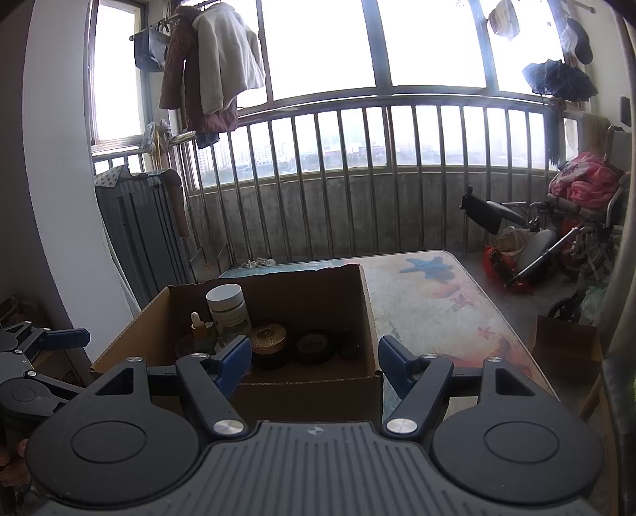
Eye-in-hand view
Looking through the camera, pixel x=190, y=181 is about 2.02 m away.
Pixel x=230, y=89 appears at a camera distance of 1.22 m.
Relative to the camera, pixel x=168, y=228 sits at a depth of 1.44 m.
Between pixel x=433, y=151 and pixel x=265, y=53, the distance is 1.39 m.
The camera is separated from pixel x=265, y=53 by 1.70 m.
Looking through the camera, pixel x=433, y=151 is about 1.54 m away.
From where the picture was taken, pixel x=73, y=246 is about 0.73 m away.
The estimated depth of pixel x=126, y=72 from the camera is 1.51 m.
